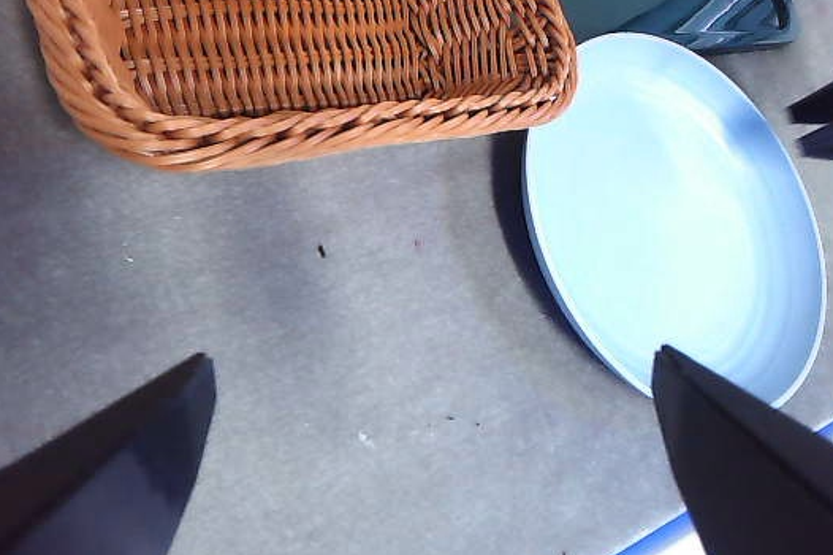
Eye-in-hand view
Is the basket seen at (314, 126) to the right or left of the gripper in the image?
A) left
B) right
A

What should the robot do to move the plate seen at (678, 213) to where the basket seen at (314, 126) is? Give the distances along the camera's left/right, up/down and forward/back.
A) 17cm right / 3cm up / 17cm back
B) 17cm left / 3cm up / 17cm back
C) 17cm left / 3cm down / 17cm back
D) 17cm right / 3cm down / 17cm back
B

